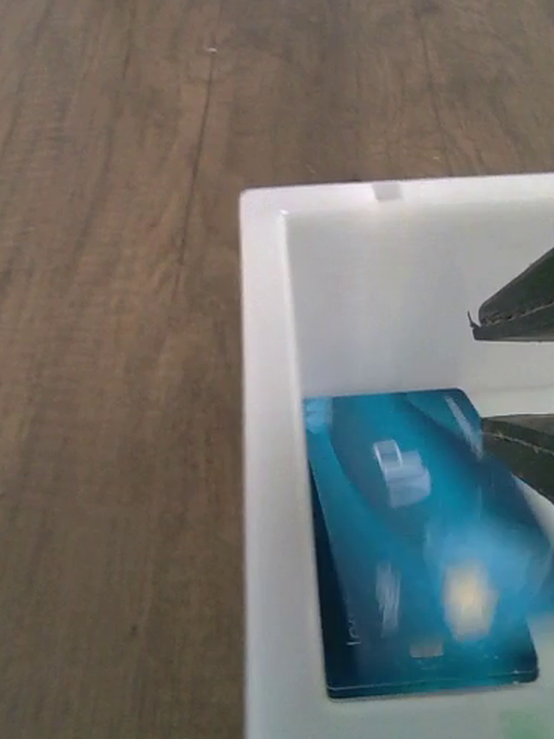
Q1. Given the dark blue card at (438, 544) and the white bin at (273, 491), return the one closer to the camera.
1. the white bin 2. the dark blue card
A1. 1

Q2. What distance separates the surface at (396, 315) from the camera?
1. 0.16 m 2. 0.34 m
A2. 1

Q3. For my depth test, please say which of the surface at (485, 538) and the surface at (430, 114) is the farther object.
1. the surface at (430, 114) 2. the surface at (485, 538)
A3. 1

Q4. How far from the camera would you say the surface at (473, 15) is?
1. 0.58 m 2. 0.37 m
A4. 2

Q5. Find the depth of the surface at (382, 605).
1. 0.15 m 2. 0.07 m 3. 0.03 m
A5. 1

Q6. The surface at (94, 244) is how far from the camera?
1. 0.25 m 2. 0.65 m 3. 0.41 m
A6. 1

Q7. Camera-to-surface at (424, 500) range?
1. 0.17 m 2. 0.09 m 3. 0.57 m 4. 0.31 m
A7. 1

